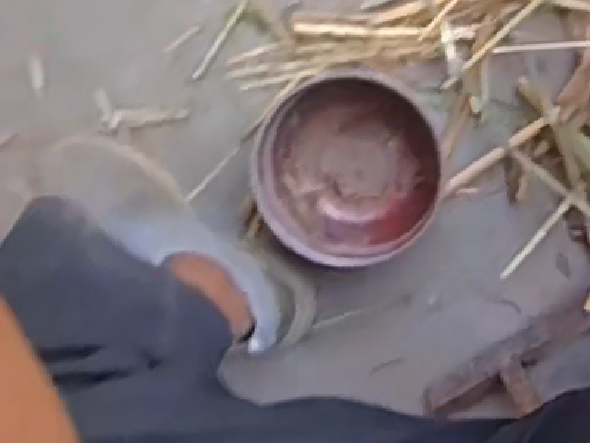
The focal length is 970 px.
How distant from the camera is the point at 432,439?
545 millimetres

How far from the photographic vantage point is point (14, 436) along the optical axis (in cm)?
39.6

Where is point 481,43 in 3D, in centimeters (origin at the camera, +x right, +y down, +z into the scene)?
(16.4, -15.7, 83.7)

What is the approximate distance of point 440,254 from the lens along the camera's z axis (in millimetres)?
900

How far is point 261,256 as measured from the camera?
885 mm

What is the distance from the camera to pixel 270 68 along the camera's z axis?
0.879 meters

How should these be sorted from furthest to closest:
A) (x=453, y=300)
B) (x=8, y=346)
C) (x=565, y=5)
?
(x=453, y=300) → (x=565, y=5) → (x=8, y=346)

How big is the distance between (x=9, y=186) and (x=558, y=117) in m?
0.502

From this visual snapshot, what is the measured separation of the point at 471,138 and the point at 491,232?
0.295 ft

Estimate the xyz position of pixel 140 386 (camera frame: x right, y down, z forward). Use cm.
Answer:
(-8.0, 8.8, 54.5)

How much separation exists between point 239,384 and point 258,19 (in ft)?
1.072

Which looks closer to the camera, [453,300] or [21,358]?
[21,358]

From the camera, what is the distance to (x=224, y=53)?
887mm

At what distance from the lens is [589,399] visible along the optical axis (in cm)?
55.5

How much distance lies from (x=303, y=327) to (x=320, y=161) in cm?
15.4

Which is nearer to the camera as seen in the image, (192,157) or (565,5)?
(565,5)

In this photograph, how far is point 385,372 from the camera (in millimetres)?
930

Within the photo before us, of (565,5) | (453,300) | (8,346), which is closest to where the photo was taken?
(8,346)

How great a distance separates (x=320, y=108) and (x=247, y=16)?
0.104 meters

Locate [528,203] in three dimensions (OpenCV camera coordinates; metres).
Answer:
(0.213, -0.017, 0.862)

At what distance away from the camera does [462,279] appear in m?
0.897

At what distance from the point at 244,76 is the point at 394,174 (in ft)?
0.530

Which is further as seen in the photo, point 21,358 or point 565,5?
point 565,5
